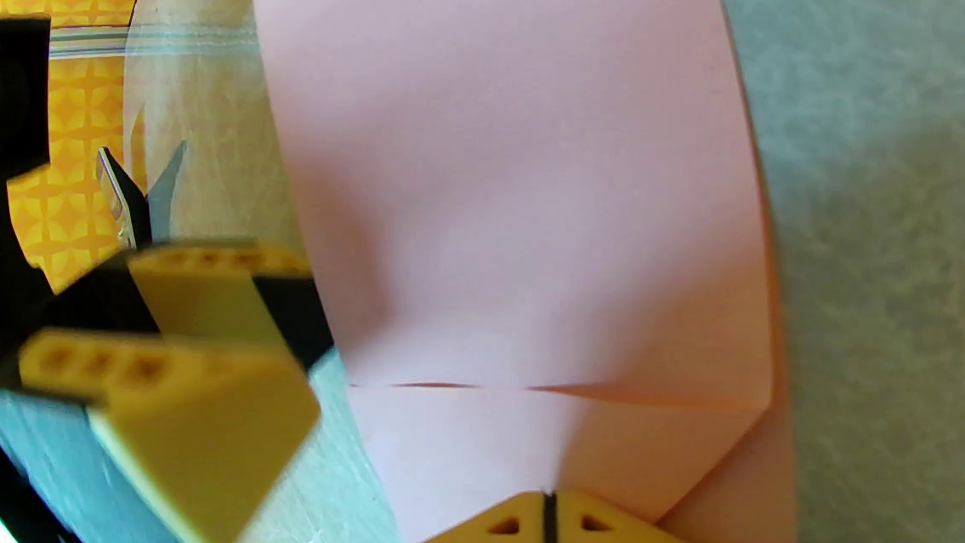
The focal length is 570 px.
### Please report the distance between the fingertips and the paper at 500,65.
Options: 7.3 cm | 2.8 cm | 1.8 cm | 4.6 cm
7.3 cm

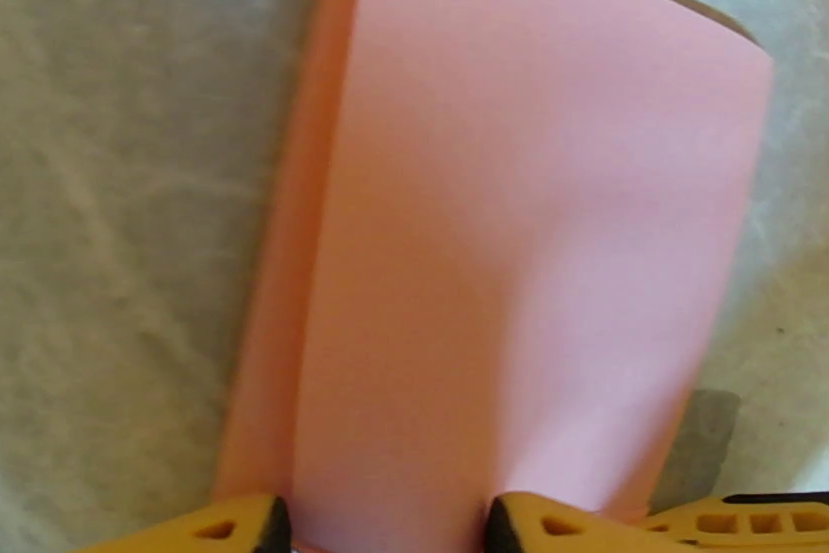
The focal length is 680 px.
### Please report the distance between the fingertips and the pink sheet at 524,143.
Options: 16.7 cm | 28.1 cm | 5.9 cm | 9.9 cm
5.9 cm

